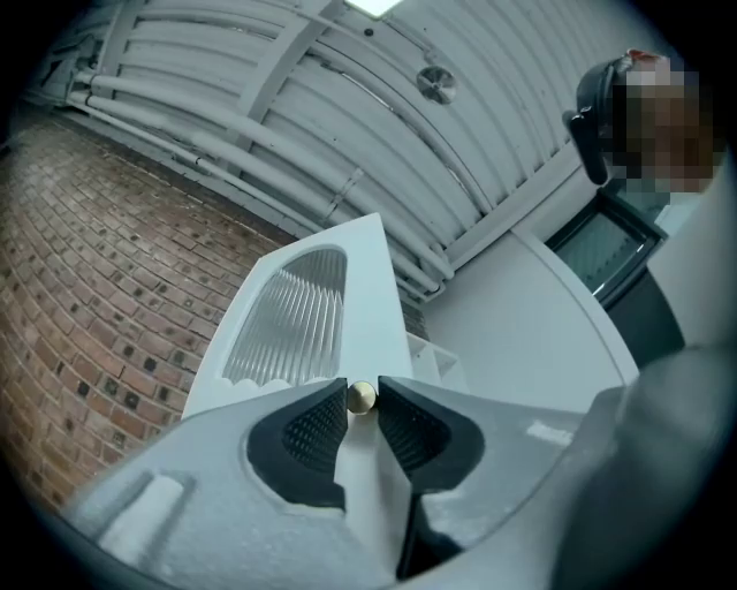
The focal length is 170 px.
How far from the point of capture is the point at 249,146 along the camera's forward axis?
0.86m

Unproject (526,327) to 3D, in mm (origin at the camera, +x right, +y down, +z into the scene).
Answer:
(1010, 231, 865)

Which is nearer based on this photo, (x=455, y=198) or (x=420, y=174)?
(x=420, y=174)

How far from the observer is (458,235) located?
148.1 cm

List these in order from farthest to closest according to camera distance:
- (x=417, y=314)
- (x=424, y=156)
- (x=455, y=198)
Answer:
1. (x=417, y=314)
2. (x=455, y=198)
3. (x=424, y=156)

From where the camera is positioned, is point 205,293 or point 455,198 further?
point 455,198

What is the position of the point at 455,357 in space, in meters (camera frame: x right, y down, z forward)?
(0.466, 0.353, 0.834)

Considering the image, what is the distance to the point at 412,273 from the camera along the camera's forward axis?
121.4 cm

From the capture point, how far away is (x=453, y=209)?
1303 mm

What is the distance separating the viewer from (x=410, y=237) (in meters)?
1.02

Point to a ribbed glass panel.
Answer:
(294, 317)

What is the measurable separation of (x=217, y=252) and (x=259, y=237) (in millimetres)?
262

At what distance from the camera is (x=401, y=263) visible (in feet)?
3.78

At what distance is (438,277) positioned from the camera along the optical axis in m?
1.41

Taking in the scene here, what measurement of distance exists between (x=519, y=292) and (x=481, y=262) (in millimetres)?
436

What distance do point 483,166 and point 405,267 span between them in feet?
3.38

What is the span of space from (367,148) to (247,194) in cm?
84.3

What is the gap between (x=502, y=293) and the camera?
3.572 ft
